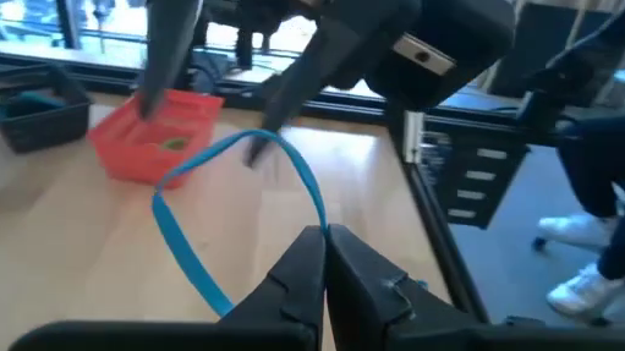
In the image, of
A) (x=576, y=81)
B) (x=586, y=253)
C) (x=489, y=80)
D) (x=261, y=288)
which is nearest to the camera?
(x=261, y=288)

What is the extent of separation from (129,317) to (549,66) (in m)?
0.677

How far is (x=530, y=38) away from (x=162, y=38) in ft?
11.659

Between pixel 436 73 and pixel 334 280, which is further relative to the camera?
pixel 436 73

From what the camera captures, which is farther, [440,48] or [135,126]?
[135,126]

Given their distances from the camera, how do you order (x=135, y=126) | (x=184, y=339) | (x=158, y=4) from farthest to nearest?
(x=135, y=126)
(x=158, y=4)
(x=184, y=339)

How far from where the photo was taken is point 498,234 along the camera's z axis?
1.817 m

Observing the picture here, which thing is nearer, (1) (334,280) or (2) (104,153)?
(1) (334,280)

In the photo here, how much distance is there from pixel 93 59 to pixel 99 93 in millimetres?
116

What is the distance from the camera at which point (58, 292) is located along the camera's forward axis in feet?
1.030

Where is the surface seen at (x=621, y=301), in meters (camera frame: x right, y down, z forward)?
(1.156, 0.473, 1.558)

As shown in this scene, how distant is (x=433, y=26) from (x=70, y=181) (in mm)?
424

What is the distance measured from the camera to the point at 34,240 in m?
0.353

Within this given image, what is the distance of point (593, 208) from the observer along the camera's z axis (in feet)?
5.176

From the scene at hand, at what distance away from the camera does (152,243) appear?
37.5 cm

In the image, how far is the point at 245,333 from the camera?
3.5 cm

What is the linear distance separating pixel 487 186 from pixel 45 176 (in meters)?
0.673

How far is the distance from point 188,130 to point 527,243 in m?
1.706

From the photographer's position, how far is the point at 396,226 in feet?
1.505

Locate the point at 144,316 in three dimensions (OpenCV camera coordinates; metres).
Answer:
(-0.136, 0.114, 0.312)

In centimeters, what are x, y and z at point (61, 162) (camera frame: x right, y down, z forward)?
(-30.4, -1.6, 45.7)

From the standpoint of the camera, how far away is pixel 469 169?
69.8 cm

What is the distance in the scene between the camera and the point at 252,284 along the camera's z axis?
1.173ft
